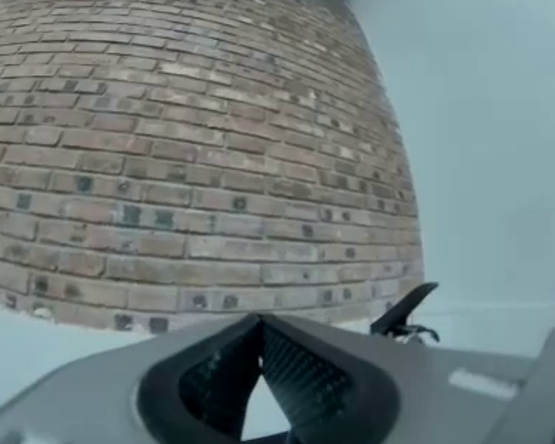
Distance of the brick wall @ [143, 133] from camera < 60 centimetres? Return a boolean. True
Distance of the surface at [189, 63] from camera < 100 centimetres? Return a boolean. True
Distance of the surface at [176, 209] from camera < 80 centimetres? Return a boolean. True
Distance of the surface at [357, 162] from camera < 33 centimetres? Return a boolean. False
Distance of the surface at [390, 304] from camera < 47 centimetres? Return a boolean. False
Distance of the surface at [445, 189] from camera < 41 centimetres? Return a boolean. False
